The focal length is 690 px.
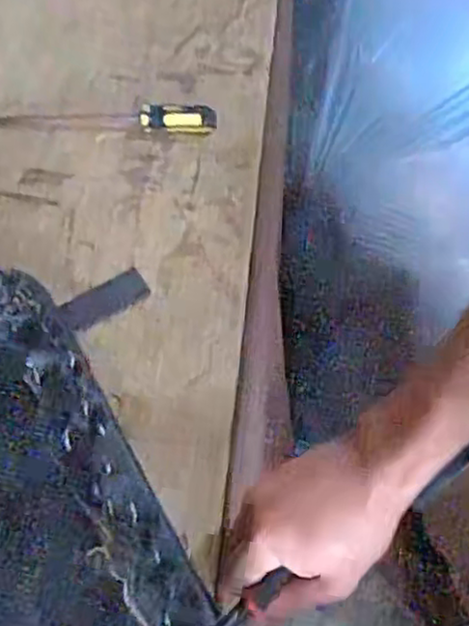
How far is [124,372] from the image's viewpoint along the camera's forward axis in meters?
0.485

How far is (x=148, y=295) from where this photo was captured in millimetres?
518

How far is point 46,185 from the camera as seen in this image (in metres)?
0.577

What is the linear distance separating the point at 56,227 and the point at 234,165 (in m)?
0.146

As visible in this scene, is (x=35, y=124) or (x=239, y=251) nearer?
(x=239, y=251)

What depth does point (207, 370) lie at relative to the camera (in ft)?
1.598

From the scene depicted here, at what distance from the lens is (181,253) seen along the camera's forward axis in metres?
0.535

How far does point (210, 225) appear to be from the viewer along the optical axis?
1.779ft

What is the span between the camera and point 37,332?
1.429 feet

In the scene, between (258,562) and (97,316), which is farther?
(97,316)

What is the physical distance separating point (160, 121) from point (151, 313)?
0.554 ft

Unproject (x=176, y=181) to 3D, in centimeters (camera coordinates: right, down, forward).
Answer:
(-4.5, -10.2, 56.7)

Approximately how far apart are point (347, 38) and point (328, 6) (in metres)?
0.071

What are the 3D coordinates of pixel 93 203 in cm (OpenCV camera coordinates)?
(-10.9, -8.3, 56.5)

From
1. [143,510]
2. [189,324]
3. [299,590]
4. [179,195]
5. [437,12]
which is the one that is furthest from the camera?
[437,12]

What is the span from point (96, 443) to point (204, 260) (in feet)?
0.591

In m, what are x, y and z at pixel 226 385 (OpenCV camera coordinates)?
(-0.005, 0.051, 0.479)

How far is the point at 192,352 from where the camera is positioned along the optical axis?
1.621 ft

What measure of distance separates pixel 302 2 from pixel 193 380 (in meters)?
0.861

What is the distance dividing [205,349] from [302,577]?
192 millimetres

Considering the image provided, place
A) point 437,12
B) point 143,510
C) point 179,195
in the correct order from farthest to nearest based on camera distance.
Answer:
point 437,12 → point 179,195 → point 143,510

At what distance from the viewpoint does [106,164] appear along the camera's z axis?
0.581 metres

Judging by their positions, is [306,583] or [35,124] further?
[35,124]
